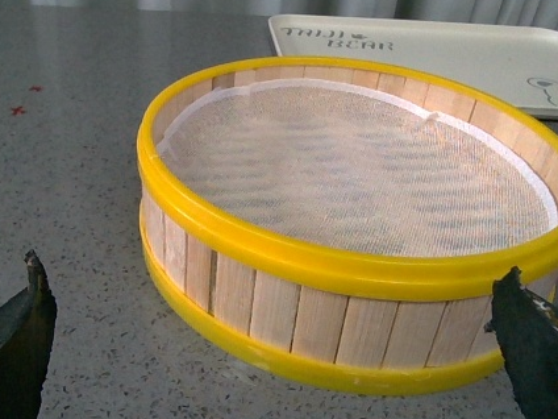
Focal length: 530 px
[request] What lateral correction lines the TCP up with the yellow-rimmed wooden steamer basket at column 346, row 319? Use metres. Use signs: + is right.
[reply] 0.04
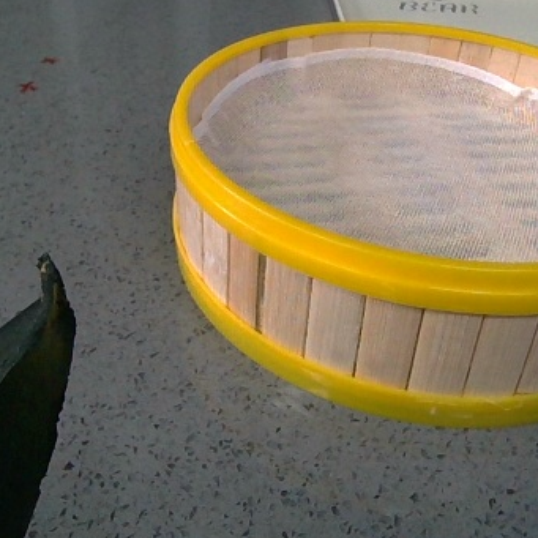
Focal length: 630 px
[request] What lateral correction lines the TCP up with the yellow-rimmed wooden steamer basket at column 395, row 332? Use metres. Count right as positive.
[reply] 0.03
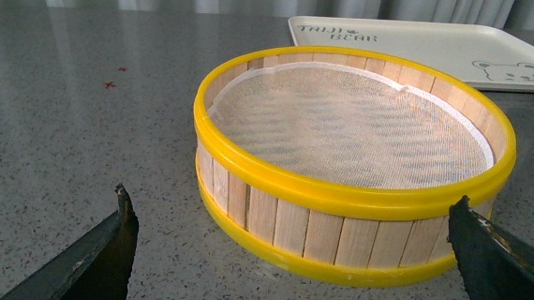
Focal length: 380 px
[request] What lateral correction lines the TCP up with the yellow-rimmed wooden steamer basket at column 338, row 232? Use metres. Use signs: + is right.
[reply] 0.03
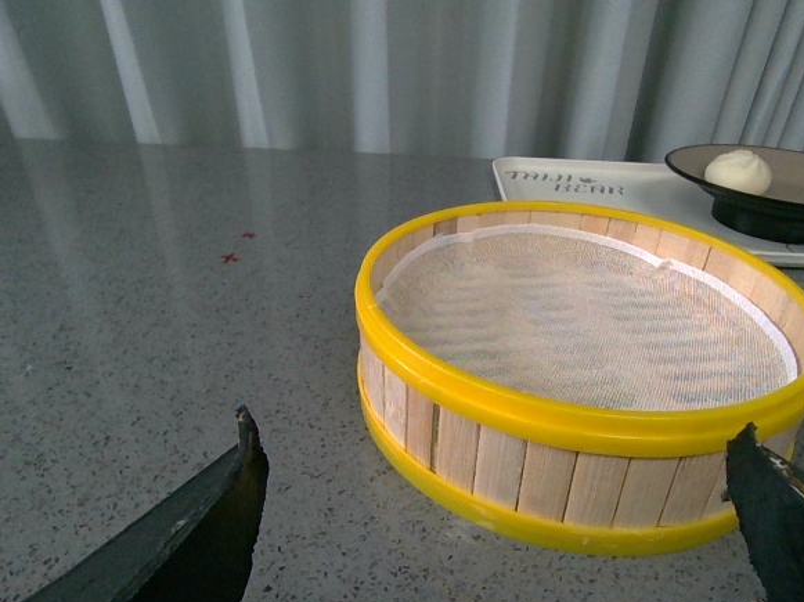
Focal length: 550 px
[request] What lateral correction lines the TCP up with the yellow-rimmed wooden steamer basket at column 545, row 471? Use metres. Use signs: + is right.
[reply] 0.03
